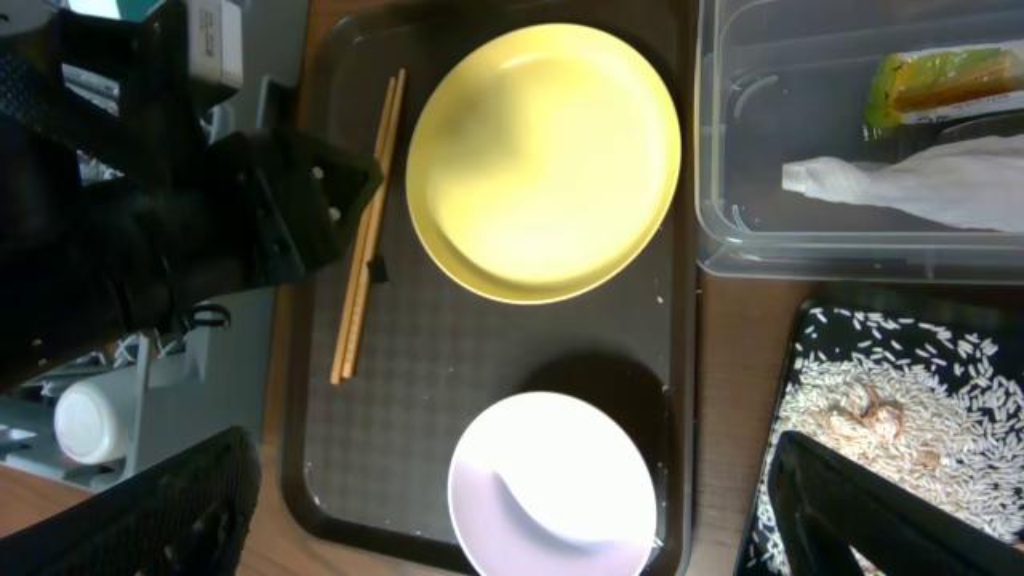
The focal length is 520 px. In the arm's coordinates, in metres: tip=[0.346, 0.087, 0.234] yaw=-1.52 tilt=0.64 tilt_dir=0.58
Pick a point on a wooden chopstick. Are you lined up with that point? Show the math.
Wooden chopstick: at (346, 352)
Spot straight below the gripper: (648, 386)
Error right in the picture ≈ -0.219 m
Error up in the picture ≈ 0.018 m
Picture right, in the arm's axes = (cos(yaw), sin(yaw)) = (cos(-1.52), sin(-1.52)) = (0.051, -0.999)
Picture up, in the arm's axes = (-sin(yaw), cos(yaw)) = (0.999, 0.051)
Move = error right × picture right + error up × picture up = -0.219 × (0.051, -0.999) + 0.018 × (0.999, 0.051) = (0.007, 0.220) m
Goal = tip + move = (0.346, 0.087) + (0.007, 0.220) = (0.353, 0.307) m
Distance to move = √(0.007² + 0.220²) = 0.220 m
Lined up (within 0.02 m)? 0.220 ≥ 0.02, so no
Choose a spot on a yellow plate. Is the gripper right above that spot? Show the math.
Yellow plate: at (541, 175)
Spot straight below the gripper: (648, 386)
Error right in the picture ≈ -0.066 m
Error up in the picture ≈ 0.139 m
Picture right, in the arm's axes = (cos(yaw), sin(yaw)) = (cos(-1.52), sin(-1.52)) = (0.051, -0.999)
Picture up, in the arm's axes = (-sin(yaw), cos(yaw)) = (0.999, 0.051)
Move = error right × picture right + error up × picture up = -0.066 × (0.051, -0.999) + 0.139 × (0.999, 0.051) = (0.135, 0.073) m
Goal = tip + move = (0.346, 0.087) + (0.135, 0.073) = (0.481, 0.160) m
Distance to move = √(0.135² + 0.073²) = 0.153 m
Lined up (within 0.02 m)? 0.153 ≥ 0.02, so no
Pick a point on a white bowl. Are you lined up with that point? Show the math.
White bowl: at (552, 506)
Spot straight below the gripper: (648, 386)
Error right in the picture ≈ -0.059 m
Error up in the picture ≈ -0.075 m
Picture right, in the arm's axes = (cos(yaw), sin(yaw)) = (cos(-1.52), sin(-1.52)) = (0.051, -0.999)
Picture up, in the arm's axes = (-sin(yaw), cos(yaw)) = (0.999, 0.051)
Move = error right × picture right + error up × picture up = -0.059 × (0.051, -0.999) + (-0.075) × (0.999, 0.051) = (-0.078, 0.055) m
Goal = tip + move = (0.346, 0.087) + (-0.078, 0.055) = (0.268, 0.142) m
Distance to move = √((-0.078)² + 0.055²) = 0.095 m
Lined up (within 0.02 m)? 0.095 ≥ 0.02, so no
